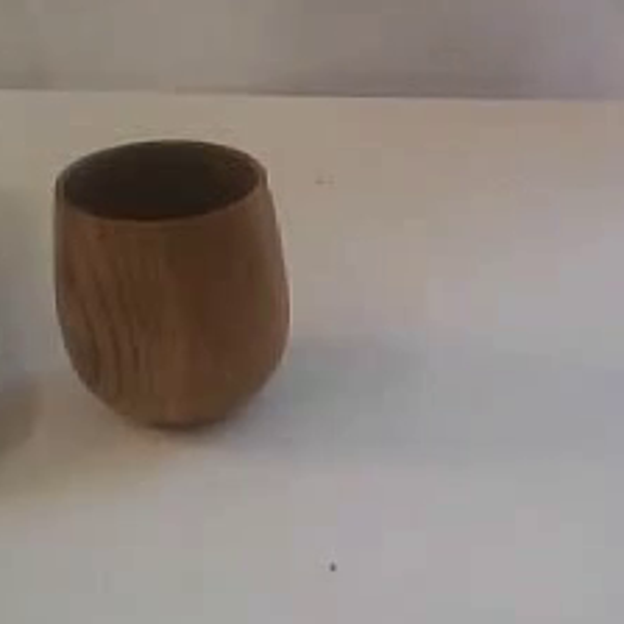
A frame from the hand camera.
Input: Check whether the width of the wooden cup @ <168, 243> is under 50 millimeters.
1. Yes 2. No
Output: 2.
